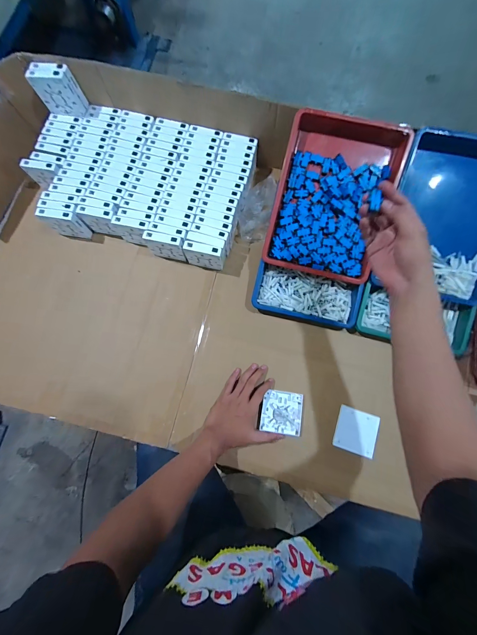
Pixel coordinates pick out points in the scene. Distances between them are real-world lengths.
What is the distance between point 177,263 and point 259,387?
37.1 cm

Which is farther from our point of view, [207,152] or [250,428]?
[207,152]

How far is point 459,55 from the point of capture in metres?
1.66

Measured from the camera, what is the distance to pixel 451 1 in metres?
1.65

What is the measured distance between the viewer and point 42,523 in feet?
3.79

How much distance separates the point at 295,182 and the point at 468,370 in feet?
1.84

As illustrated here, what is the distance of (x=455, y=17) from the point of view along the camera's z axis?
1623 mm

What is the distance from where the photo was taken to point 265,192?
2.134 feet

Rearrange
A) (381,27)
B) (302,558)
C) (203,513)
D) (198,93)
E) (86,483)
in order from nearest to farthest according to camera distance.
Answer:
(302,558) → (203,513) → (198,93) → (86,483) → (381,27)

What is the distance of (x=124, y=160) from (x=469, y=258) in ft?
2.69

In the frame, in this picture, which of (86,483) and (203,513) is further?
(86,483)

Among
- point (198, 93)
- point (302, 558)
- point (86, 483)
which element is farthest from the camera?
point (86, 483)

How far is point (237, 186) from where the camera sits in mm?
612

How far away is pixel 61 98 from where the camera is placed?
62.1cm

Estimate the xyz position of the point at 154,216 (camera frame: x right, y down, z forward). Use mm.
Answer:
(-190, -231, 600)

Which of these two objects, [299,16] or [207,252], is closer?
[207,252]

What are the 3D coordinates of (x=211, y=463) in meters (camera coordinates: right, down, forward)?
(-0.051, 0.269, 0.485)

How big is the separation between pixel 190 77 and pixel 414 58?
56.21 inches

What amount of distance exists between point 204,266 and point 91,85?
498 mm

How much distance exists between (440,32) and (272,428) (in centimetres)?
253.4

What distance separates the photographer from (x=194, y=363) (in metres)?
0.62

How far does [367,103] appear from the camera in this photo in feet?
5.12

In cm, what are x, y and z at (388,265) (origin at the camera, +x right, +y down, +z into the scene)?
(22.6, -7.9, 39.8)
